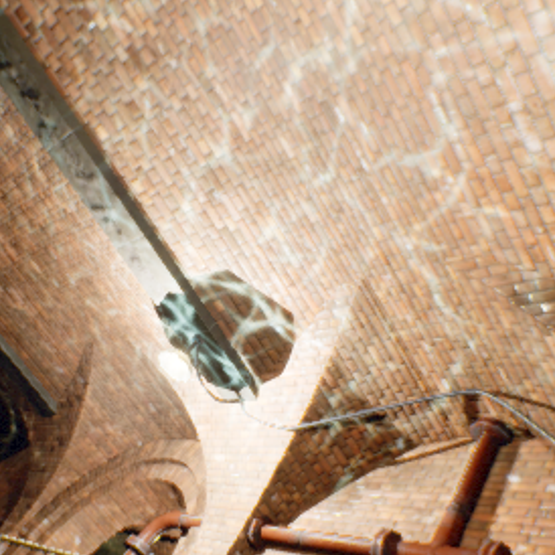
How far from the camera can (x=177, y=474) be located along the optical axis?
9192 mm

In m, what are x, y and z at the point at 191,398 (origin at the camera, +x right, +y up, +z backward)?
(-1.16, -1.59, -8.27)

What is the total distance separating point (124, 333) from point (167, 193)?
3.11m

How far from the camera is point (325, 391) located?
688 centimetres

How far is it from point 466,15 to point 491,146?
92 cm

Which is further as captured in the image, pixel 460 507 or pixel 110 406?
pixel 110 406

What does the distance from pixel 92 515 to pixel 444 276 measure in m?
7.13

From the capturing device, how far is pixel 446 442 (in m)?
6.90

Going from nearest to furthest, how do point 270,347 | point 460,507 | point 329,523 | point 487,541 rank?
point 487,541 → point 460,507 → point 329,523 → point 270,347

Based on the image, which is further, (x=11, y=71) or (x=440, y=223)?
(x=11, y=71)

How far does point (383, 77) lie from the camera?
501 cm

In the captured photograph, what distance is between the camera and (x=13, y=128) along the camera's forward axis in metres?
7.28

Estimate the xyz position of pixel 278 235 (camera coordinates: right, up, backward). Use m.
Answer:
(-0.03, 0.38, -6.37)

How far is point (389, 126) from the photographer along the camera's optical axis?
17.2 ft

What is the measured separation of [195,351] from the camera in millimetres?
7485

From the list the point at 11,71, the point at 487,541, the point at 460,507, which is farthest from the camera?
the point at 11,71

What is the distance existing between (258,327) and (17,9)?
12.9ft

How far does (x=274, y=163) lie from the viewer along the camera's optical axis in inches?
234

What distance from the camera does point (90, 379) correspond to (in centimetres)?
997

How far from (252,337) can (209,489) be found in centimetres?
197

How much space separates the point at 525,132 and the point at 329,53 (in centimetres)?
155

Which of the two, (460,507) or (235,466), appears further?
(235,466)

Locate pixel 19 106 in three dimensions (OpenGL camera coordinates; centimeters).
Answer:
(-268, 174, -651)
